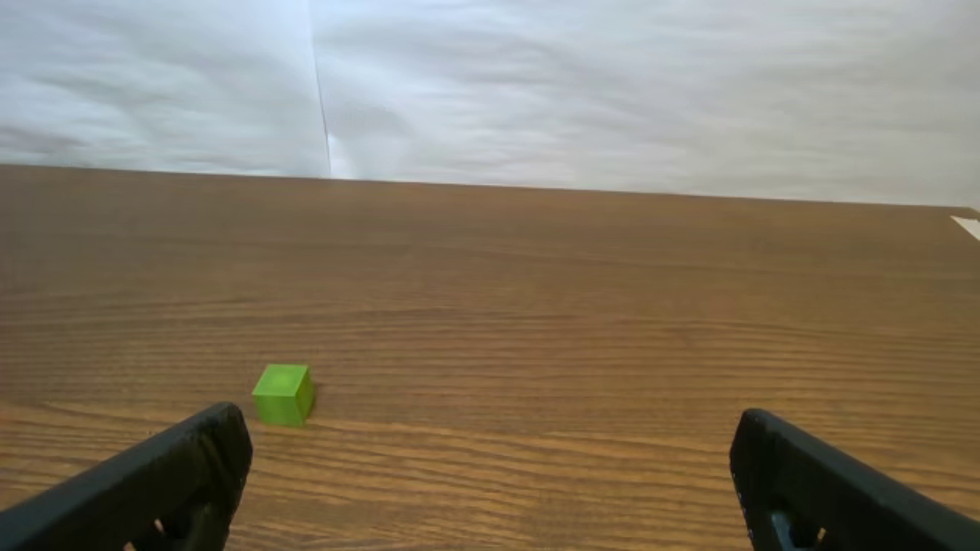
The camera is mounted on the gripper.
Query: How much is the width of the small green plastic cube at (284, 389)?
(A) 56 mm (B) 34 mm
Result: (B) 34 mm
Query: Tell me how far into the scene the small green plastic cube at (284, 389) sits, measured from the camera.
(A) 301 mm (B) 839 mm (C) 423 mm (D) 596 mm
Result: (A) 301 mm
